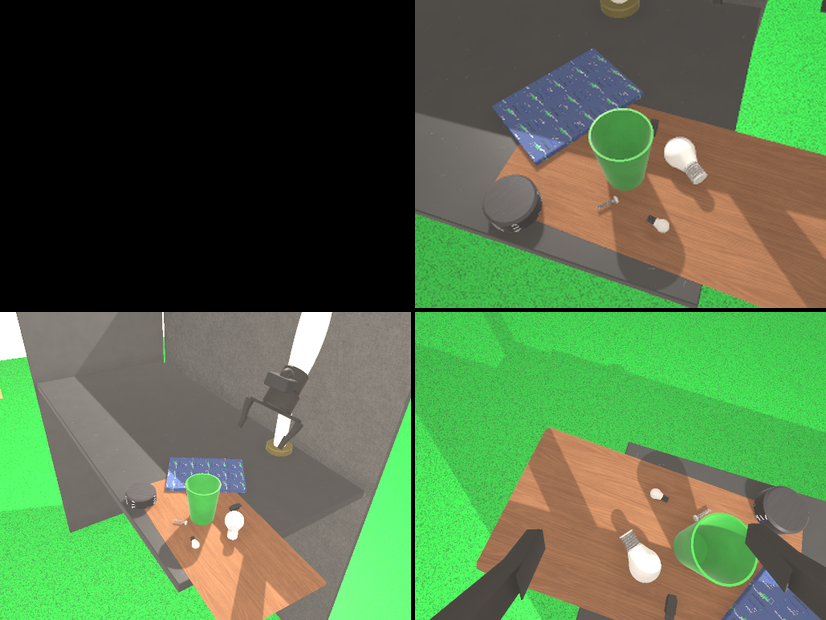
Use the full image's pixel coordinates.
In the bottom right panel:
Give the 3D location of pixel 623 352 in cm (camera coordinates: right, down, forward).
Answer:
(2.1, -84.8, 174.4)

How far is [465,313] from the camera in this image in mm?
1702

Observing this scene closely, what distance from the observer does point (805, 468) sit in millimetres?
1583

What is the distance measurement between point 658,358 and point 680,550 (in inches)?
66.92

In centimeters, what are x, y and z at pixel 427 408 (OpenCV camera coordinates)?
(-118.3, -35.2, 143.2)

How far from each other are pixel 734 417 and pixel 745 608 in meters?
1.531

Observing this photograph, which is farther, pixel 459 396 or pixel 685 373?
pixel 685 373

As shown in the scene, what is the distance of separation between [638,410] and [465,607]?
1592 millimetres

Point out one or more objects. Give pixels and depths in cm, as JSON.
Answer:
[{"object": "can", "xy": [781, 510], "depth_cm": 41.0}, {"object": "bolt", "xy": [701, 515], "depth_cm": 41.9}, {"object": "bulb", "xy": [641, 559], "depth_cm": 34.8}, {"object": "plug", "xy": [670, 607], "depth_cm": 36.3}, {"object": "cup", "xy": [717, 550], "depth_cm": 38.0}]

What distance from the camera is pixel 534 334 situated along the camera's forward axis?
1.708m

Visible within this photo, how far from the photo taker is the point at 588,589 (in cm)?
36.8

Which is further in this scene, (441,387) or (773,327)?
(773,327)

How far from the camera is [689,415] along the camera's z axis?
5.330 feet

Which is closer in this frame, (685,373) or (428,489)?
(428,489)

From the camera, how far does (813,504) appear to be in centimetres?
46.0

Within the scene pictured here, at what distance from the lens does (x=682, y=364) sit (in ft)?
5.799

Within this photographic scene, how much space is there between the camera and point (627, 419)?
156.0cm

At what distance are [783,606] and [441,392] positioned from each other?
190.7 cm
